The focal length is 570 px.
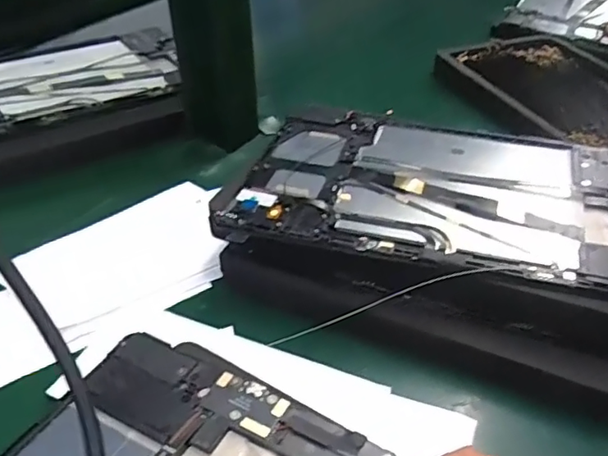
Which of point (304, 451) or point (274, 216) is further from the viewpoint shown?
point (274, 216)

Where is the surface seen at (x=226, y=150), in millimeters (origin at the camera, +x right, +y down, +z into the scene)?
(-61, -60, 474)

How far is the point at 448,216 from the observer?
12.58 inches

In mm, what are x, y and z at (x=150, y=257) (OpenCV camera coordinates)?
(-97, 21, 373)

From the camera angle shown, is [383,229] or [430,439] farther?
[383,229]

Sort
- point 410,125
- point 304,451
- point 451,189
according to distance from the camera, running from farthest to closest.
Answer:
point 410,125, point 451,189, point 304,451

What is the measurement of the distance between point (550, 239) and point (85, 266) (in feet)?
0.904

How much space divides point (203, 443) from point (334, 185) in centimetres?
17.1

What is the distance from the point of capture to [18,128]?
472 mm

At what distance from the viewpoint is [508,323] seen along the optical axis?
0.960ft

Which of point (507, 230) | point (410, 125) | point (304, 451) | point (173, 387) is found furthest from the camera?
point (410, 125)

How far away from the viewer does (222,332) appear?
0.318m

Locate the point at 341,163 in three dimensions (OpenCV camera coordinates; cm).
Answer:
(2.5, -4.0, 36.6)

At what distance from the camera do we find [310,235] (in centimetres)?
30.8

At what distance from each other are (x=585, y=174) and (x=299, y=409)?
234 mm

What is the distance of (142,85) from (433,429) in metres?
0.408

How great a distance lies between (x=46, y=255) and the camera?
0.364m

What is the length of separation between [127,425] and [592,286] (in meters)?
0.230

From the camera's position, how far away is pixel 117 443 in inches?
9.46

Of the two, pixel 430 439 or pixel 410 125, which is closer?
pixel 430 439

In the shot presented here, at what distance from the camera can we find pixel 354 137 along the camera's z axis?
1.289 feet

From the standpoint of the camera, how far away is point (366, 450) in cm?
23.4

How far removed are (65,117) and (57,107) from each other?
0.024m
